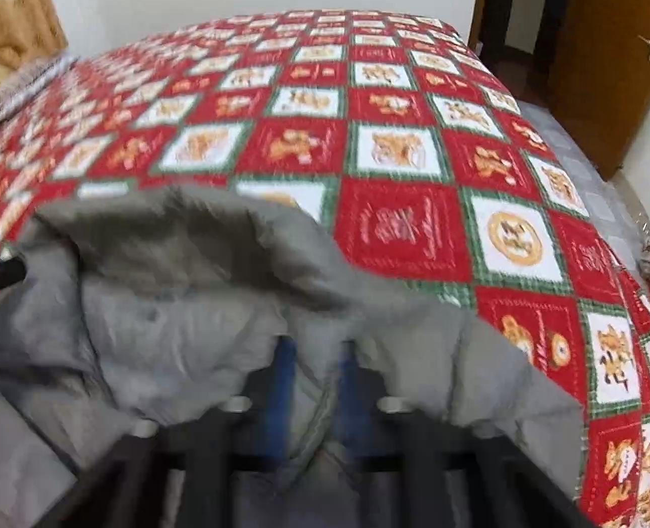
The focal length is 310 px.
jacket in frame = Yes
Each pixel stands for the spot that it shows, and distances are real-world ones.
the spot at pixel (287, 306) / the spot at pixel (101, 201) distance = 14.0cm
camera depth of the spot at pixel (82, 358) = 13.6cm
